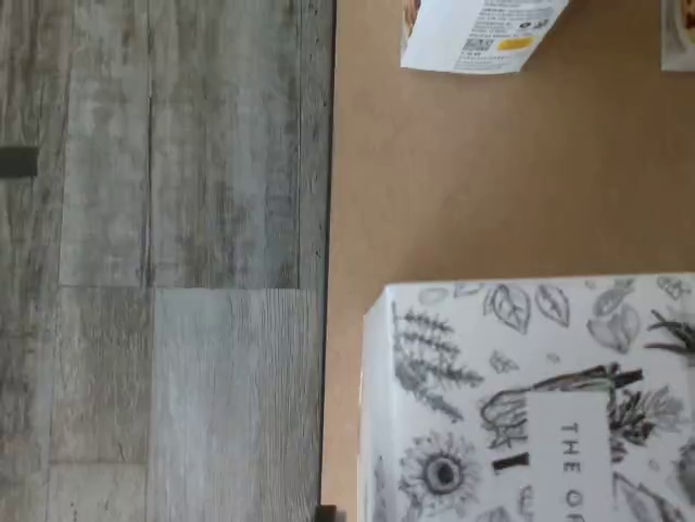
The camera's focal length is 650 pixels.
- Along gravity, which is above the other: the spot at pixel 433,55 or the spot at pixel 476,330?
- the spot at pixel 476,330
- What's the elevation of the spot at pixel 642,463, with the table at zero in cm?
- 18.4 cm
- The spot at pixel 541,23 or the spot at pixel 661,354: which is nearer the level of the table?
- the spot at pixel 541,23
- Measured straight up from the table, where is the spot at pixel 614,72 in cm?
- 0.0 cm
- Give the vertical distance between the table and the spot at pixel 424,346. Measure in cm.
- 18.1 cm
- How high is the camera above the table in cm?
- 30.7 cm
